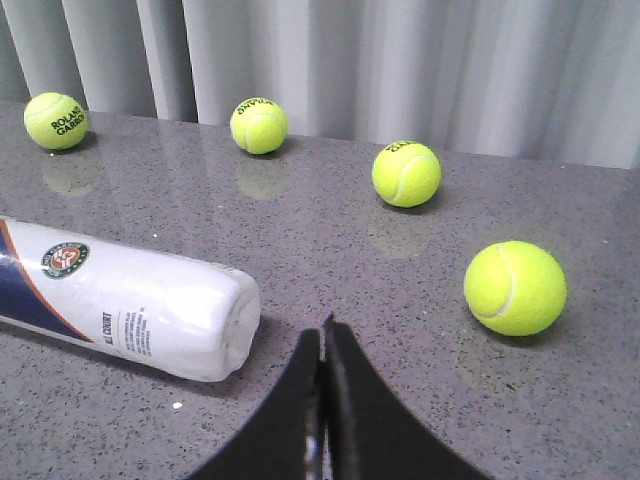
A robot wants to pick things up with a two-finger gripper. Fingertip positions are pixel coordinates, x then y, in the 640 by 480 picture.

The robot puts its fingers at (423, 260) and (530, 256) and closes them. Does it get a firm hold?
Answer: No

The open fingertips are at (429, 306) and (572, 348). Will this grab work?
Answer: No

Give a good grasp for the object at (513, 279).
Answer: [[453, 282], [576, 297]]

